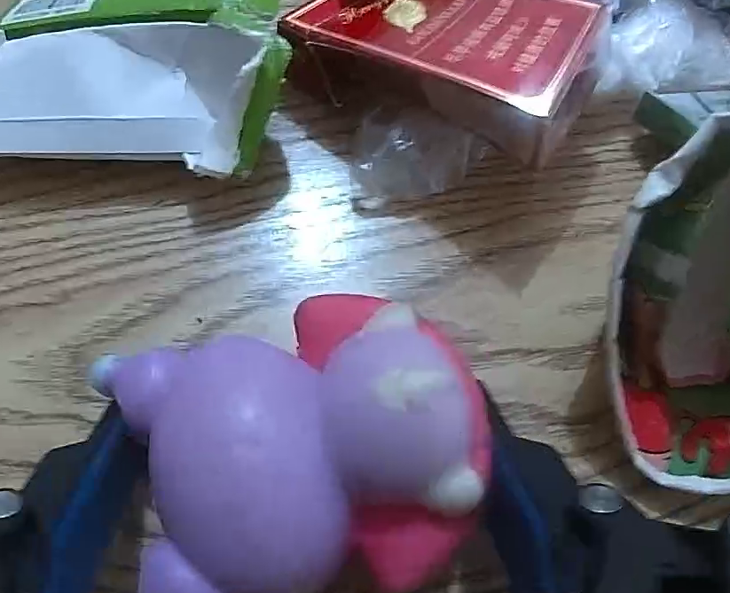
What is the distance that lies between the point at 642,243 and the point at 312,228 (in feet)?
0.286

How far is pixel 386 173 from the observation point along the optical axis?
153 mm

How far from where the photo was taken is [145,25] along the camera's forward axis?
0.138 m

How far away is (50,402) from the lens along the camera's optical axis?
0.121 meters

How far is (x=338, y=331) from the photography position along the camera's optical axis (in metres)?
0.107

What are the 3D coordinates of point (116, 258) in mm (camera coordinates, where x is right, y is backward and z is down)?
(-69, -140, -10)

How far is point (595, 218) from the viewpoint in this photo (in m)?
0.162

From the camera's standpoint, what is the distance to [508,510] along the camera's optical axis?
0.292ft

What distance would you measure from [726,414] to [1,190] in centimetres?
22.8

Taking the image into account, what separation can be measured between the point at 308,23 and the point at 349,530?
0.139 meters

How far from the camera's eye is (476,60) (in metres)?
0.134

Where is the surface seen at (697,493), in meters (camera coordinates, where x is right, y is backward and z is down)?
(0.088, -0.117, 0.052)

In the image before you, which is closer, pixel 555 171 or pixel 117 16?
pixel 117 16

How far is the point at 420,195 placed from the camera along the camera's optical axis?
15.7 centimetres

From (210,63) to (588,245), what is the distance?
123mm

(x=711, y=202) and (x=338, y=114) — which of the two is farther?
(x=338, y=114)

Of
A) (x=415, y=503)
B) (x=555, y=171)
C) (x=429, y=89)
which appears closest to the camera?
(x=415, y=503)

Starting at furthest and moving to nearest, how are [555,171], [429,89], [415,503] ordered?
1. [555,171]
2. [429,89]
3. [415,503]

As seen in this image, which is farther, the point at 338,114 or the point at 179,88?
the point at 338,114

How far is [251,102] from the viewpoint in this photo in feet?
0.443

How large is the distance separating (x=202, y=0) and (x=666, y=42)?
0.557 ft

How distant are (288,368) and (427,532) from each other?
0.039 metres

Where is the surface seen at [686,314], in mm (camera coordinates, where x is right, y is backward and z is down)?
(79, -117, 5)
